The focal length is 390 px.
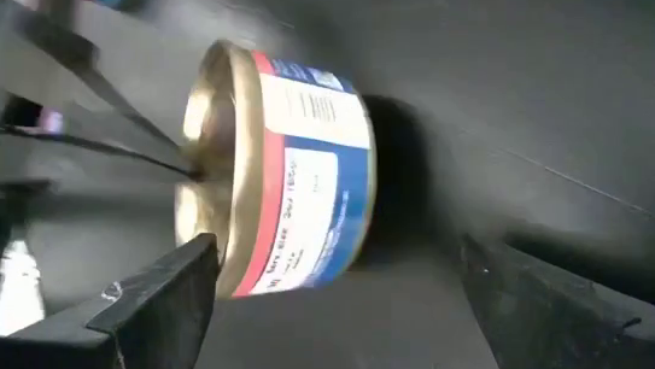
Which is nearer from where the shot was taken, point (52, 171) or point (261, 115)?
point (261, 115)

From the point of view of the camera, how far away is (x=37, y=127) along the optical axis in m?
0.15

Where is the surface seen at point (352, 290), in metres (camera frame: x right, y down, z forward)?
(0.010, 0.043, 0.162)

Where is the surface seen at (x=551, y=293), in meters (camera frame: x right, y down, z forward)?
(0.041, 0.020, 0.074)

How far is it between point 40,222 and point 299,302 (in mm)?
397

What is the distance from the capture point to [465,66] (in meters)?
0.14

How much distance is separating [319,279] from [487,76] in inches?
3.53

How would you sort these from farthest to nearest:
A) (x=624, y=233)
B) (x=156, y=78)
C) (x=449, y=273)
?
1. (x=156, y=78)
2. (x=449, y=273)
3. (x=624, y=233)

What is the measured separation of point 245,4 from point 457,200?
160mm

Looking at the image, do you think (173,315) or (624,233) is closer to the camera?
(173,315)

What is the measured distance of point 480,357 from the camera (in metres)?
0.13

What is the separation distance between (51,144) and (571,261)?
7.13 inches

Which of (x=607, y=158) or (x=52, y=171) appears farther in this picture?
(x=52, y=171)

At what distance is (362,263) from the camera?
15.9 centimetres

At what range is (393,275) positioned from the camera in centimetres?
15.1

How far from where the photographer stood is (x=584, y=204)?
0.12 m

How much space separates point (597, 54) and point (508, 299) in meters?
0.08

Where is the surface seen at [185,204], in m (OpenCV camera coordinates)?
(-0.061, 0.009, 0.166)

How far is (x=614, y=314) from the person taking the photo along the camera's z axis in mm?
65

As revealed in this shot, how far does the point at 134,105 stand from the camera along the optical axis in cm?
29.3

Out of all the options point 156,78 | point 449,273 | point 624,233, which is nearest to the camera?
point 624,233

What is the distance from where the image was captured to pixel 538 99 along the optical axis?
0.12m

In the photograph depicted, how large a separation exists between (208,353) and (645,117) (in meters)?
0.22
